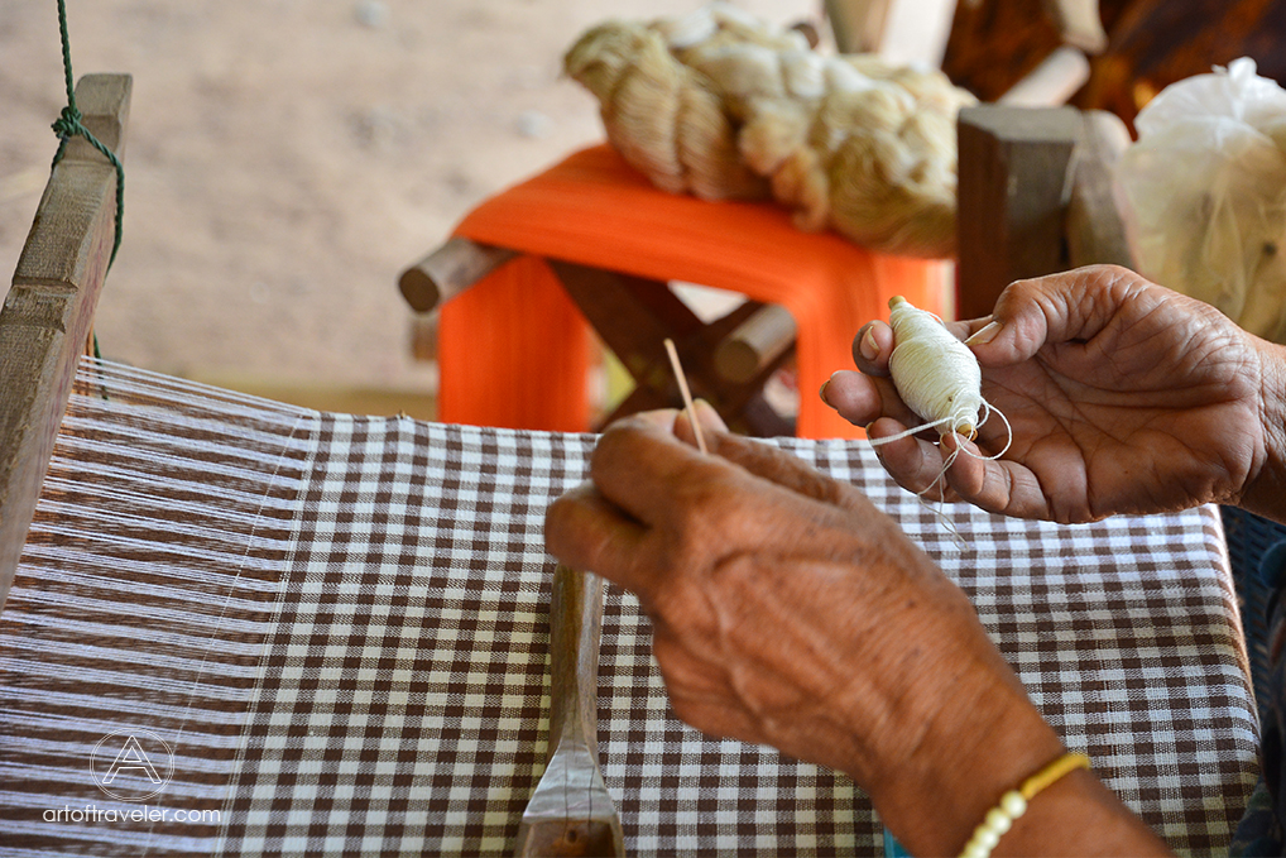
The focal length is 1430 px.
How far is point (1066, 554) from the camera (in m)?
0.707
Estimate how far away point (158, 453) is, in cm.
70.8
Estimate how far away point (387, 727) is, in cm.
63.5
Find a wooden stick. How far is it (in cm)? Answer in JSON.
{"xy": [686, 394], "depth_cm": 53.4}
